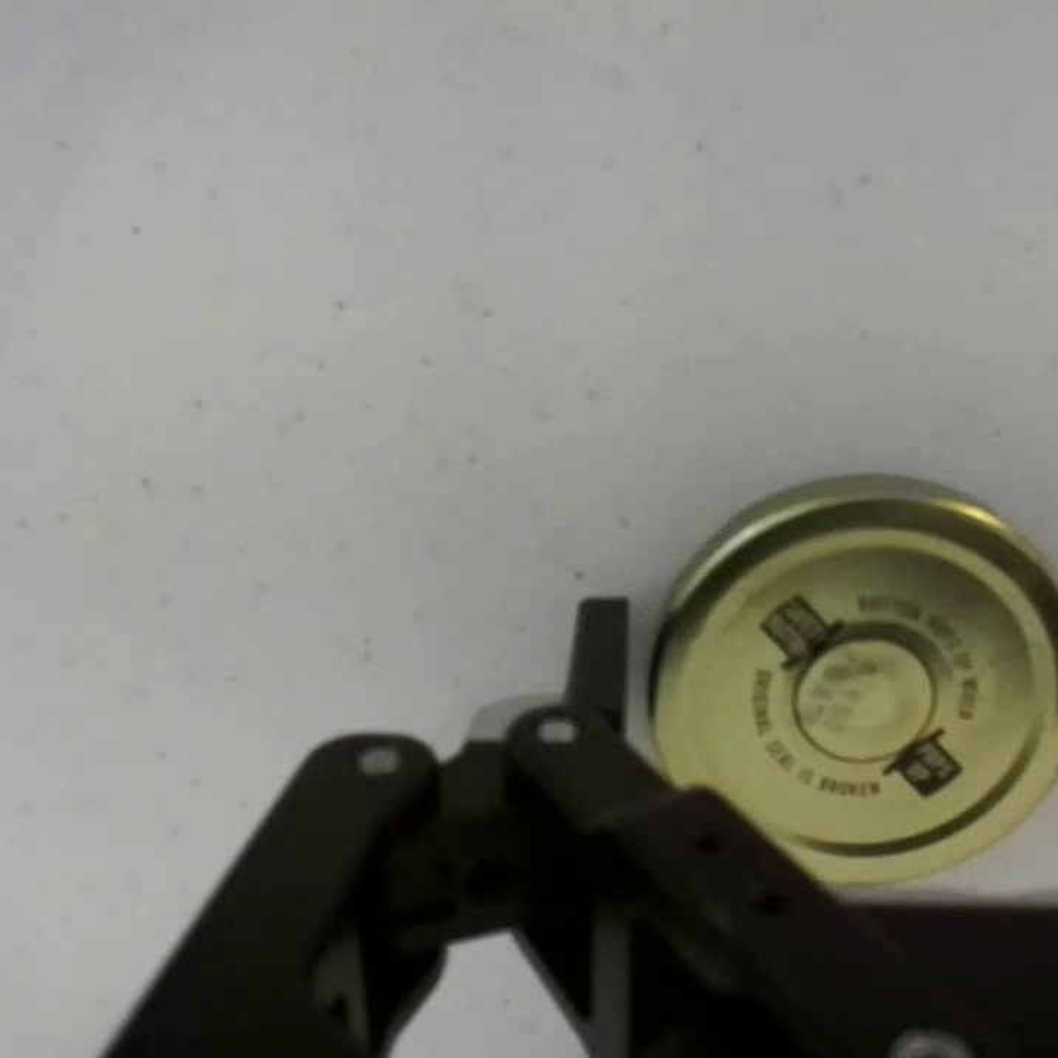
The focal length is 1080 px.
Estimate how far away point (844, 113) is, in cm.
15.9
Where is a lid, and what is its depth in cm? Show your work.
Pixel: (863, 691)
Edges: (696, 555), (1050, 792)
Span in the image = sqrt((1050 - 696)^2 + (792 - 555)^2) = 426 px
Real span ≈ 6.6 cm
Depth = focal length * real span / span in the image = 1080 * 6.6 / 426 = 16.7 cm
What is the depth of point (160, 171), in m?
0.152
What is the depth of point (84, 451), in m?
0.159
